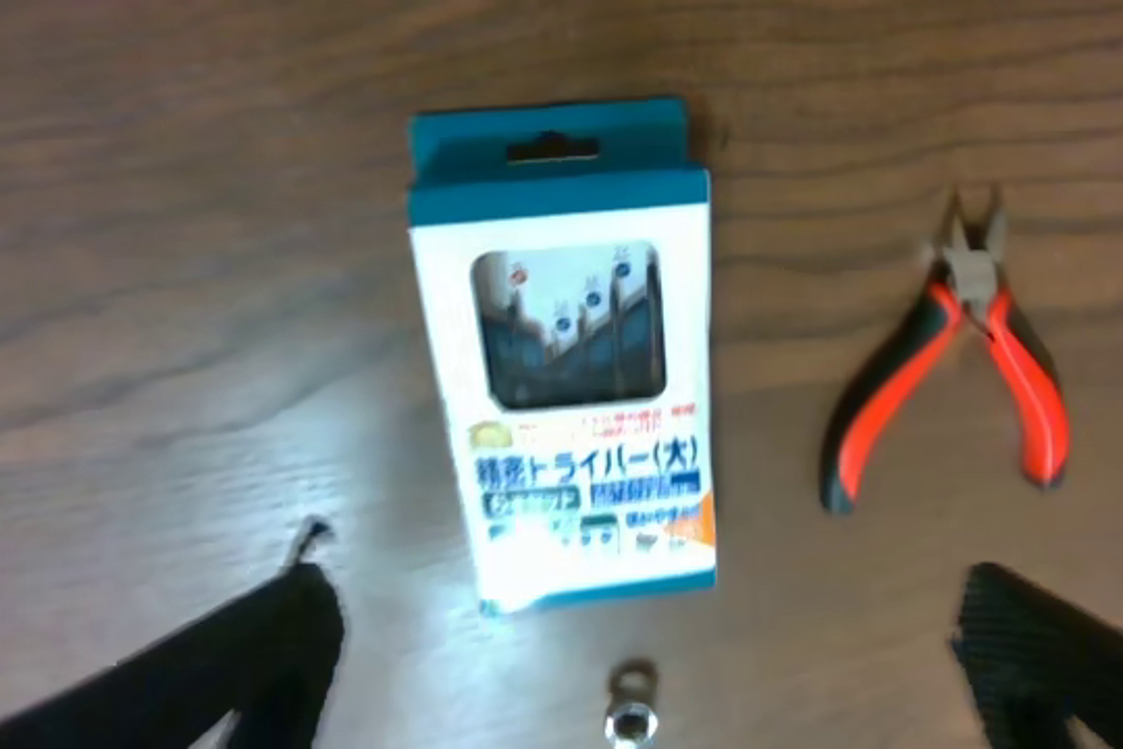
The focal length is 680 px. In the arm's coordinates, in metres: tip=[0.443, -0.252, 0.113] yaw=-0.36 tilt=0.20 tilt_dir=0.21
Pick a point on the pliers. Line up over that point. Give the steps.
Pliers: pixel (965, 292)
Where the gripper would land: (582, 382)
Offset right in the picture ≈ 0.120 m
Offset up in the picture ≈ 0.022 m
Picture right, in the arm's axes = (cos(yaw), sin(yaw)) = (cos(-0.36), sin(-0.36)) = (0.936, -0.352)
Picture up, in the arm's axes = (-sin(yaw), cos(yaw)) = (0.352, 0.936)
Move = offset right × picture right + offset up × picture up = 0.120 × (0.936, -0.352) + 0.022 × (0.352, 0.936) = (0.120, -0.022) m
Goal = tip + move = (0.443, -0.252) + (0.120, -0.022) = (0.563, -0.274) m
Distance to move = √(0.120² + (-0.022)²) = 0.122 m
Lined up before moving (within 0.02 m)? 0.122 ≥ 0.02, so no
